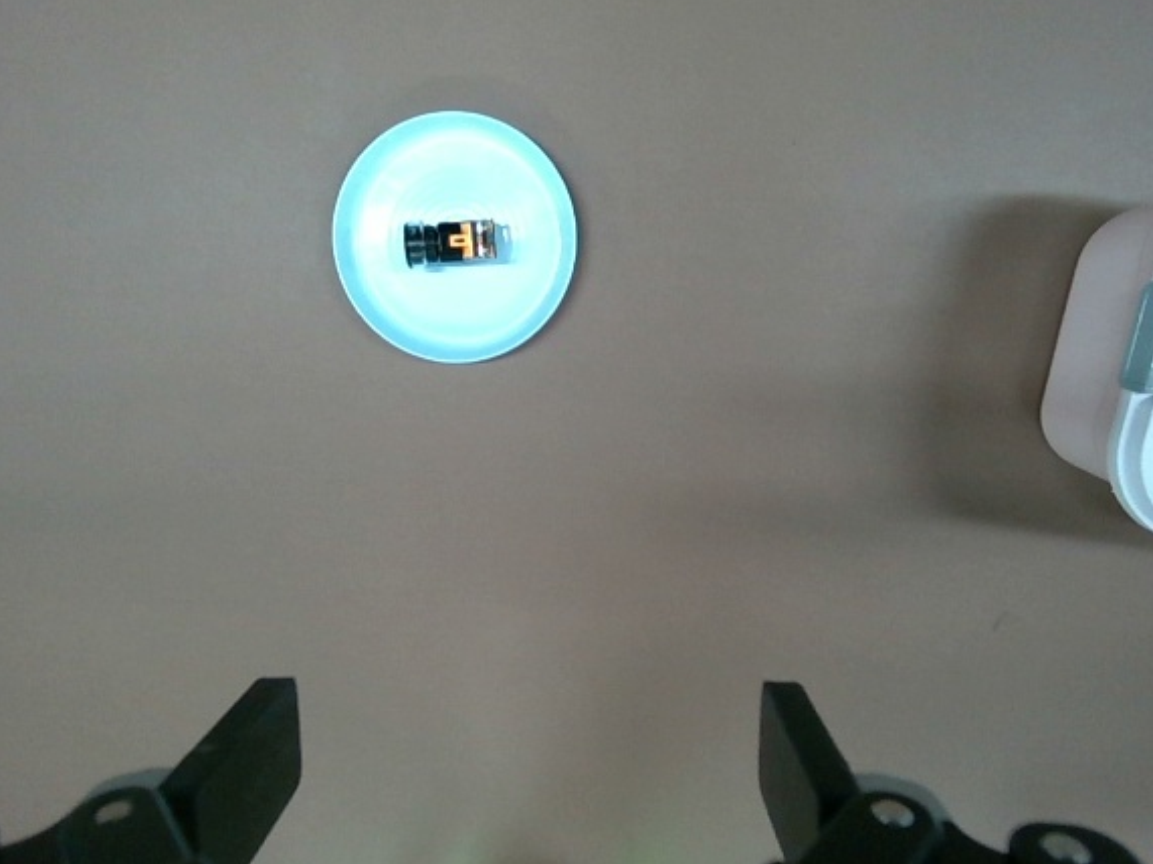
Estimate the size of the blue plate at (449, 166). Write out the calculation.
True size ~ 18.4 cm
Opposite edges: (455, 112), (455, 362)
Size in pixels = 362 - 112 = 250 px
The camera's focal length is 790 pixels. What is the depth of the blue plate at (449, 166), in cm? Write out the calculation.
Distance from the camera = focal length * true size / size in pixels = 790 * 18.4 / 250 = 58.1 cm
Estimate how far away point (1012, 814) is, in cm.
67.1
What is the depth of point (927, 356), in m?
0.605
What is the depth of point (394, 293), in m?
0.604
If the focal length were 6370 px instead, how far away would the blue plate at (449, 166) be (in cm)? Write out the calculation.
Distance from the camera = focal length * true size / size in pixels = 6370 * 18.4 / 250 = 468.8 cm
